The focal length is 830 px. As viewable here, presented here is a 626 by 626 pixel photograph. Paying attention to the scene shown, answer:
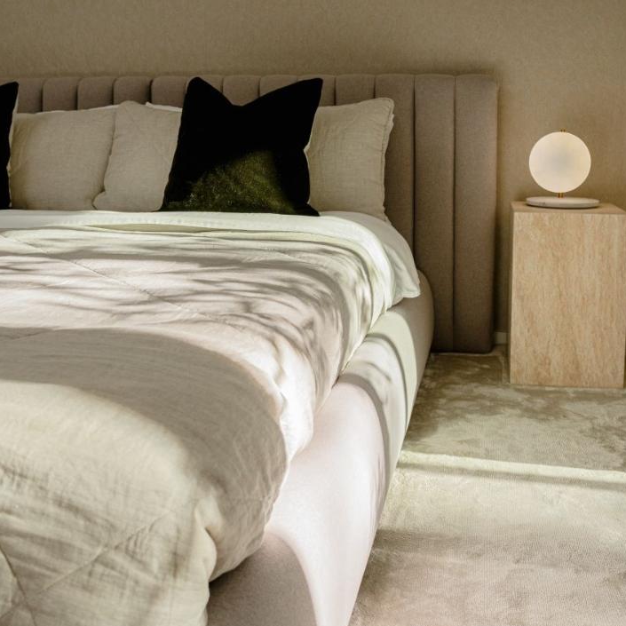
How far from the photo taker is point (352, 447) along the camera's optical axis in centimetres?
149

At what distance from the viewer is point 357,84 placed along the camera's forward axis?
317cm

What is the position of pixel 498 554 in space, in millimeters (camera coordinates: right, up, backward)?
(388, -504, -1751)

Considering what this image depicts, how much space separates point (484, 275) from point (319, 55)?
1.11 m

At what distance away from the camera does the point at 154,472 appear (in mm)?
874

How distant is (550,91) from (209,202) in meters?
1.44

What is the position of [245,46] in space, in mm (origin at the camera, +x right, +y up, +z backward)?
(-277, 1092, -3397)

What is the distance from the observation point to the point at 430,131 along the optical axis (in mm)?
3134

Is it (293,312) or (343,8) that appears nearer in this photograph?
(293,312)

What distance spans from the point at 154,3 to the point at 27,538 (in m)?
3.03

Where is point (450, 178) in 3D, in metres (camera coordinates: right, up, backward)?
(0.52, 0.51, -3.14)

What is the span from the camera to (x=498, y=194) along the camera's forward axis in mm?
3305

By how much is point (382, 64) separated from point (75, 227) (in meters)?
1.49

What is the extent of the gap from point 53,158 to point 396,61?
4.51ft

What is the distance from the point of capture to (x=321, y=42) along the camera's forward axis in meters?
3.33

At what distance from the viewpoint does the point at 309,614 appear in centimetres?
110

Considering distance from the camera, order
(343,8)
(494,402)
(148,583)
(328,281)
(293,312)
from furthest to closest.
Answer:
(343,8), (494,402), (328,281), (293,312), (148,583)

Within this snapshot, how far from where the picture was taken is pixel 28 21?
357 cm

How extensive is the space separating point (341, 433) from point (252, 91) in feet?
6.84

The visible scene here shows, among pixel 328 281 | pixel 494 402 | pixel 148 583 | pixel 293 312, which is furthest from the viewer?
pixel 494 402

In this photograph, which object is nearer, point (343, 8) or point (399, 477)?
point (399, 477)

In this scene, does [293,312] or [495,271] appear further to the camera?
[495,271]

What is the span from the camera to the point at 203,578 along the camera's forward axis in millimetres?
867
